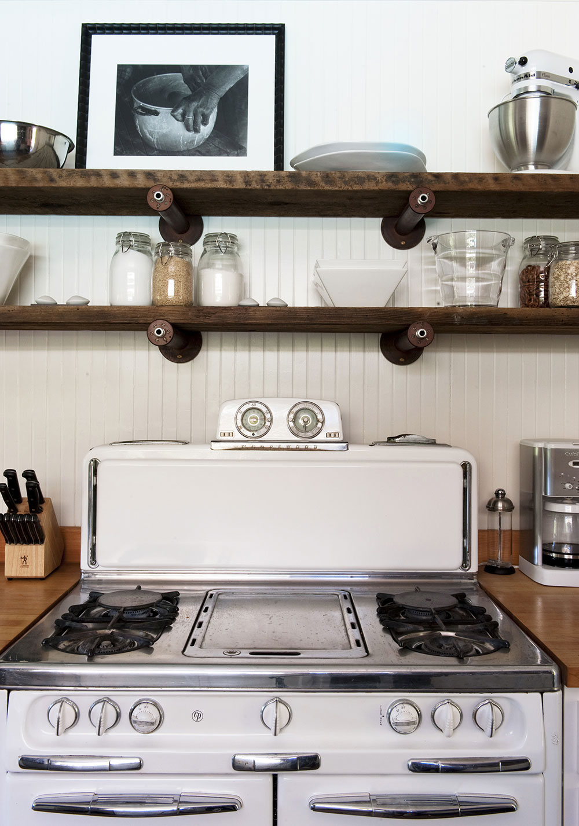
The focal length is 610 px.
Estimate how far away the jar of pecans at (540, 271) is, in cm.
166.5
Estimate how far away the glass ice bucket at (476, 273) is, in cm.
155.5
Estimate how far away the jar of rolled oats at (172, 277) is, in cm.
157.0
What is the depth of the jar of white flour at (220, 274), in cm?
161.6
